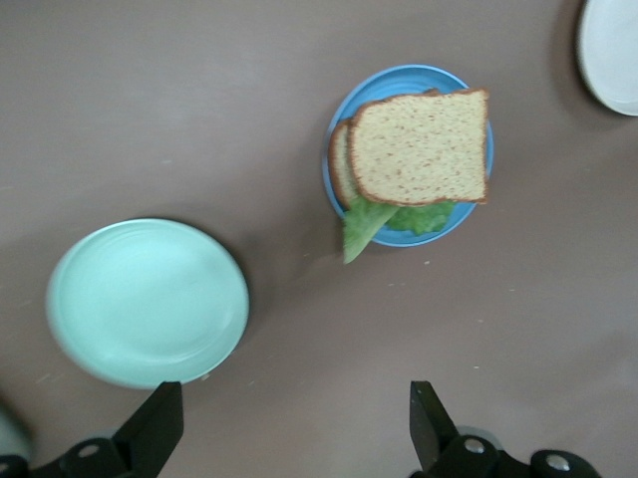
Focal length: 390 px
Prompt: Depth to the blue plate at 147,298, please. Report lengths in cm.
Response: 43cm.

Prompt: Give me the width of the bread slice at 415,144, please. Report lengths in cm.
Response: 14cm.

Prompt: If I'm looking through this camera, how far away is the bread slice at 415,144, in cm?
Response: 39cm.

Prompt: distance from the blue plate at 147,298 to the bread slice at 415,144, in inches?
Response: 13in.

